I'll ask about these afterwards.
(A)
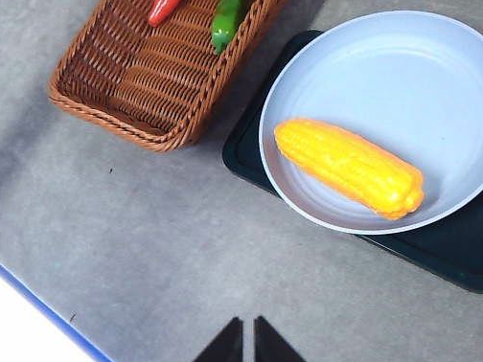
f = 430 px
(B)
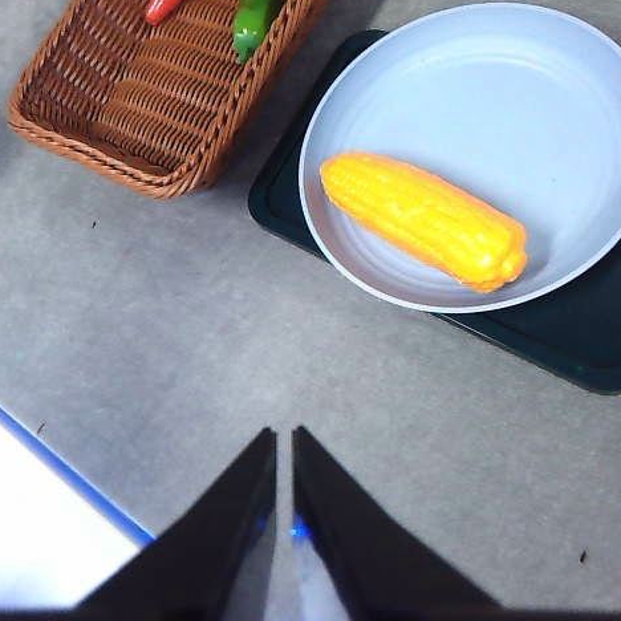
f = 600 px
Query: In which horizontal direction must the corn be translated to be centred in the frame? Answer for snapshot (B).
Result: Left
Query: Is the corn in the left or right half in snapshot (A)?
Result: Right
